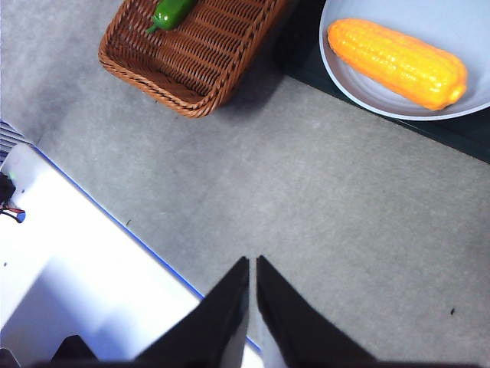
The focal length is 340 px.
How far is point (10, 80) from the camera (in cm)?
58.2
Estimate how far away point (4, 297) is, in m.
0.475
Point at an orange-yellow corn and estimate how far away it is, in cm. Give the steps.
Pixel: (417, 70)
Endpoints: (327, 29), (464, 92)
Size in pixels = sqrt((464 - 327)**2 + (92 - 29)**2) = 151 px
Real size ~ 13.5 cm
Distance from the camera = focal length * real size / size in pixels = 340 * 13.5 / 151 = 30.4 cm
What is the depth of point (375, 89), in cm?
33.2
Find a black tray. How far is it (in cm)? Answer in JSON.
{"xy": [296, 53], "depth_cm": 37.8}
